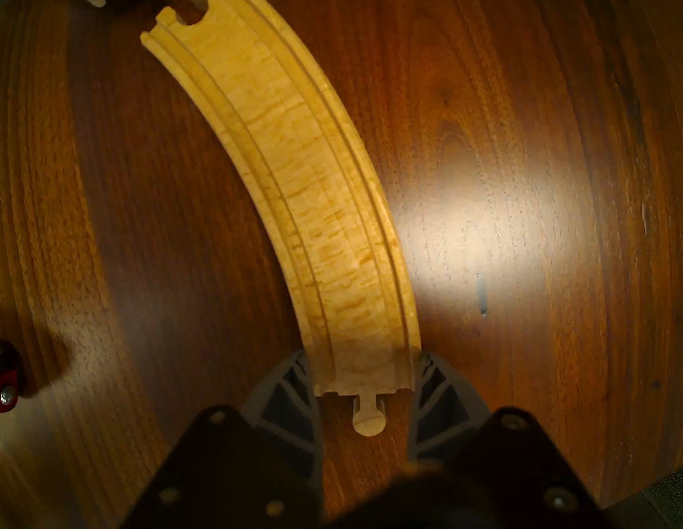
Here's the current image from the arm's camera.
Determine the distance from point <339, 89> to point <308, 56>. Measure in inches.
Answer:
0.8
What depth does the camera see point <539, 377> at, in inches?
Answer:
4.7
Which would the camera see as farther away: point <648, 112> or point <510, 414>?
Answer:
point <648, 112>
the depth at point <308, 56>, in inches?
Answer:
3.7
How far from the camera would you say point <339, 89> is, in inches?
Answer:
4.4
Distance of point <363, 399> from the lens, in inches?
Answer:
4.3
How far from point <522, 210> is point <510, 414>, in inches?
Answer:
2.9
